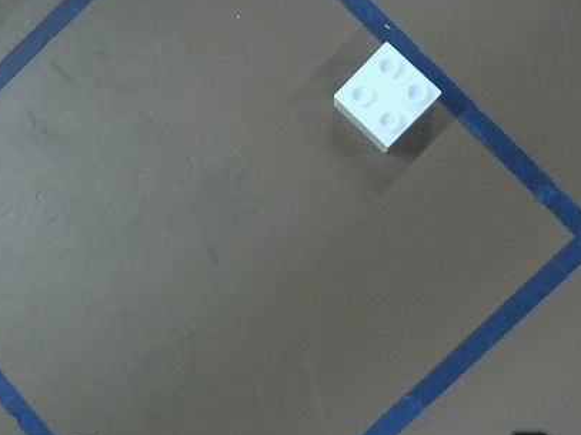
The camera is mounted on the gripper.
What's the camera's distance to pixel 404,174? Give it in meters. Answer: 0.296 meters
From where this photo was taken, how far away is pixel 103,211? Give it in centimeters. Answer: 30.2 centimeters
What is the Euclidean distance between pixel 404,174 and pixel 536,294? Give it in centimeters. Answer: 7.5 centimeters
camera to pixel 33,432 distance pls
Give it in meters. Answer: 0.299 meters
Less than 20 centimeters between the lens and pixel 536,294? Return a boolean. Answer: false
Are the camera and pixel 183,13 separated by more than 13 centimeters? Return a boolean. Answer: true
